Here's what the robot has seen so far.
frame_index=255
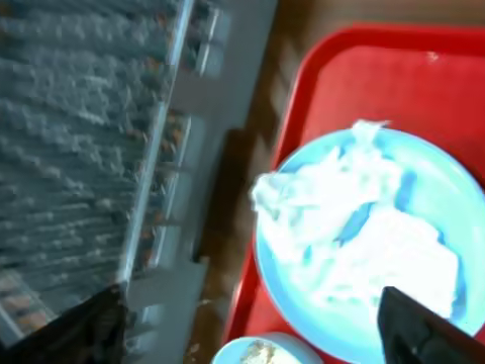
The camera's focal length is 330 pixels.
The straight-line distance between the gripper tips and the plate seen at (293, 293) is 21.5 centimetres.
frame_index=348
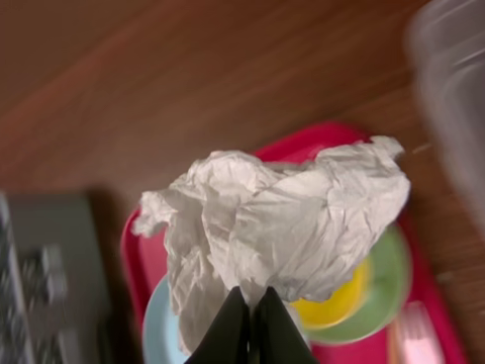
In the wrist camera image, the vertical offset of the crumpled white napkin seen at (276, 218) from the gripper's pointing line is 0.9 centimetres up.
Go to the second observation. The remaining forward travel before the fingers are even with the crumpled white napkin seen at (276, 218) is 3.1 centimetres.
